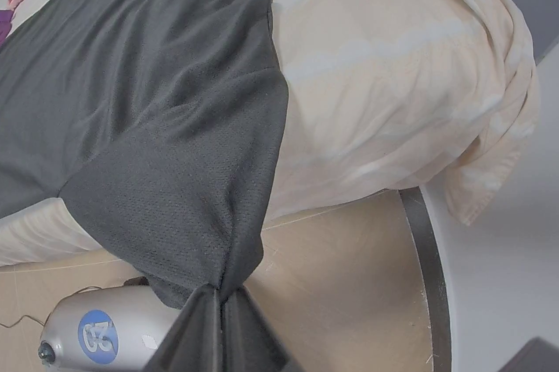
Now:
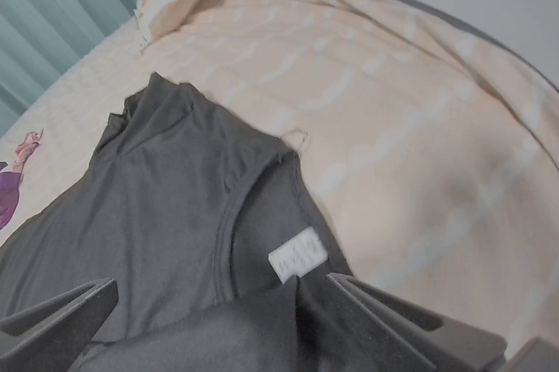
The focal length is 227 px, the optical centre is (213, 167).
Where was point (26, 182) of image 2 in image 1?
[18, 16]
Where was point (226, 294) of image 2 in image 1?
out of view
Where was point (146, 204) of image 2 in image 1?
out of view
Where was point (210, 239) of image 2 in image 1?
out of view
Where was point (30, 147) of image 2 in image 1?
out of view
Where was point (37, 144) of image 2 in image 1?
out of view
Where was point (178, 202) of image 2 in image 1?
out of view
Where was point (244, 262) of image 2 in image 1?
out of view
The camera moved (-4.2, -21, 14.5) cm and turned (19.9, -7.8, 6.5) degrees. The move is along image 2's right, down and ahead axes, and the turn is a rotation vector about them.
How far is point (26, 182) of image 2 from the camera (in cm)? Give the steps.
Match in image 1: (18, 16)
Lens distortion: too large to triangulate
Depth by eye ≈ 43.5 cm
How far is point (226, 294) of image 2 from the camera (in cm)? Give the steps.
Match in image 1: out of view, so can't triangulate
Depth by eye ≈ 13.4 cm
